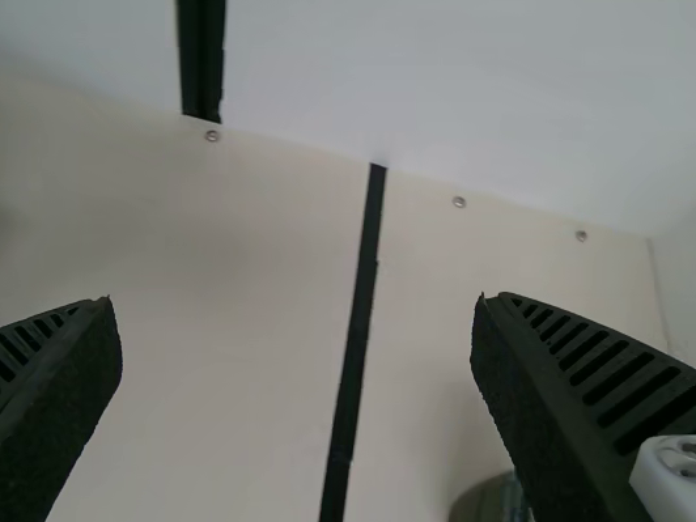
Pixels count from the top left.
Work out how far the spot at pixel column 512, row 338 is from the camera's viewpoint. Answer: About 9.6 cm
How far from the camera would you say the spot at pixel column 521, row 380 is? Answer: About 8.9 cm
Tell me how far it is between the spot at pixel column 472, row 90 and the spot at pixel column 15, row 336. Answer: About 42.3 cm
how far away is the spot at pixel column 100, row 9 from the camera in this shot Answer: About 42.1 cm
